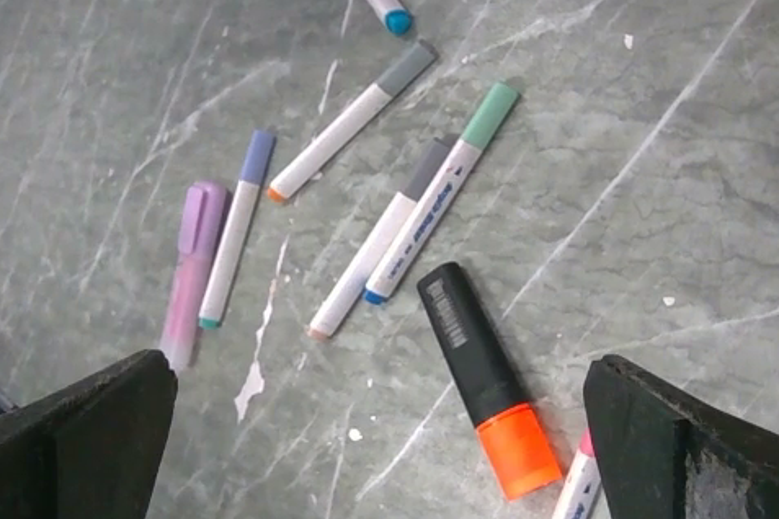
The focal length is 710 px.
Question: How far is the marker at (418, 56) laterally from where the fingertips are in cm?
Answer: 1.2cm right

Question: Question for the scene: gripper goes 16cm ahead in its facing direction — is the marker at (418, 56) still beyond it? Return a boolean.
Answer: true

